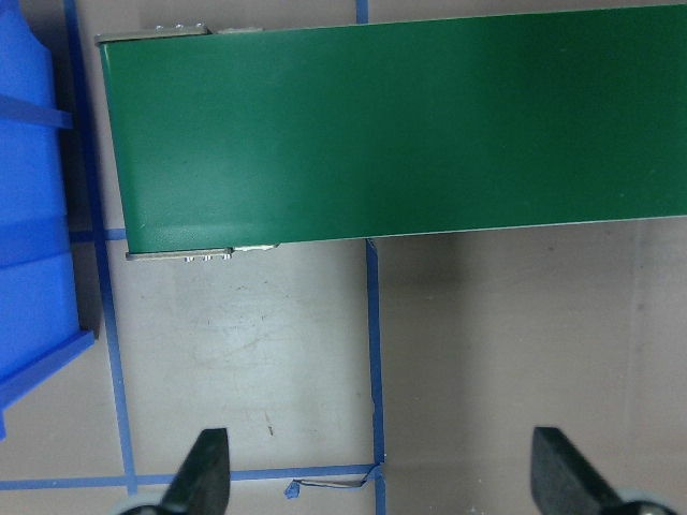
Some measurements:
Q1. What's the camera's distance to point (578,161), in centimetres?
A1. 36.1 cm

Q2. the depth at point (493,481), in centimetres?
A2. 48.0 cm

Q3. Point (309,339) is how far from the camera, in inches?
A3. 17.9 in

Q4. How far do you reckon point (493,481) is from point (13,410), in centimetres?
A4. 45.9 cm

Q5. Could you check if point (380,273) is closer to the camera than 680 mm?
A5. yes

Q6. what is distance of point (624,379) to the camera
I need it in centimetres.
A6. 46.4 cm

